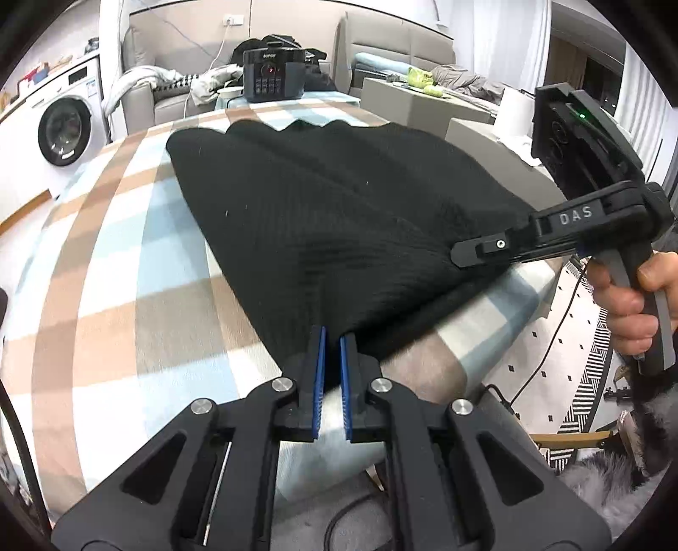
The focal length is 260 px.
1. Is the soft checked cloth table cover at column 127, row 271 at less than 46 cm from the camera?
Yes
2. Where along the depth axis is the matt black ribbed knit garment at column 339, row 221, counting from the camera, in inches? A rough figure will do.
Roughly 8 in
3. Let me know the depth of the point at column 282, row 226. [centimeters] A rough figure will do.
Roughly 19 cm
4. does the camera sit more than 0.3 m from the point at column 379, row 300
No
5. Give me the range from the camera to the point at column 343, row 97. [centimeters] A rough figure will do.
Roughly 119 cm
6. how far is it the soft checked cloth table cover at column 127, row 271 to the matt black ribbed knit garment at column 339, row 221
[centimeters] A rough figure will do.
Roughly 20 cm
